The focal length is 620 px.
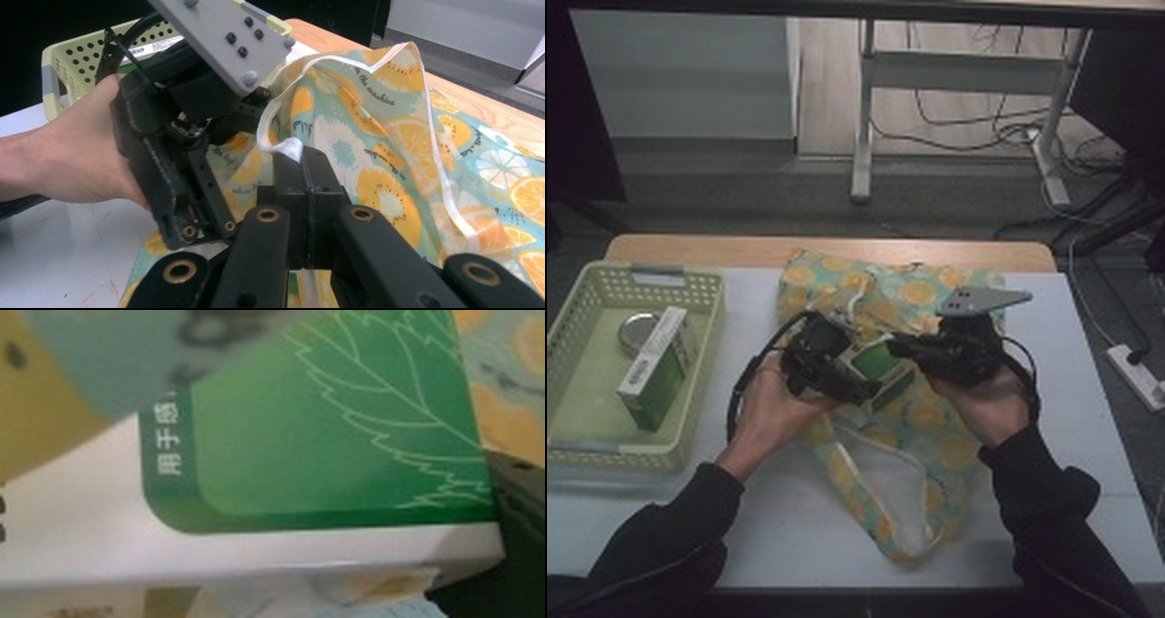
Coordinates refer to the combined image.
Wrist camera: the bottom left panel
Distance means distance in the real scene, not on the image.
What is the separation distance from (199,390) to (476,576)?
0.138ft

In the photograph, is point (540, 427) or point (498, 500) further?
point (540, 427)

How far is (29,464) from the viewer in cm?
6.5

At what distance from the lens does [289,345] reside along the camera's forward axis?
7.8cm

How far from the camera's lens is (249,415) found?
0.240 feet

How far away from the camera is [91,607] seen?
0.262ft

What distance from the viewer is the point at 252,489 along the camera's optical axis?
2.75 inches

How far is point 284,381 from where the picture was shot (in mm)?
76

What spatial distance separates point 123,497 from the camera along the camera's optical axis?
6.6cm

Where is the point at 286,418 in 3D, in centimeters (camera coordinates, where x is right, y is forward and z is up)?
(0.1, 7.4, 0.5)

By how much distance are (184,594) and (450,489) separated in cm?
3.4

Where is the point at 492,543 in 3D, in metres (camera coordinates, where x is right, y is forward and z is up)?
(0.025, 0.076, -0.009)

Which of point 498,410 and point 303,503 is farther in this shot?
point 498,410

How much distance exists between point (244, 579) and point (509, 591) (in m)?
0.032

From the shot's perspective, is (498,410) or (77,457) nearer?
(77,457)

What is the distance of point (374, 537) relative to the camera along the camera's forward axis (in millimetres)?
72

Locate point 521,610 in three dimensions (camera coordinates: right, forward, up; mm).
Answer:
(28, 76, -17)

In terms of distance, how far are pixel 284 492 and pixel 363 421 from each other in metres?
0.013

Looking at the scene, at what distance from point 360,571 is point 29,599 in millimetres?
39

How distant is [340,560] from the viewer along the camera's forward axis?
0.070 m
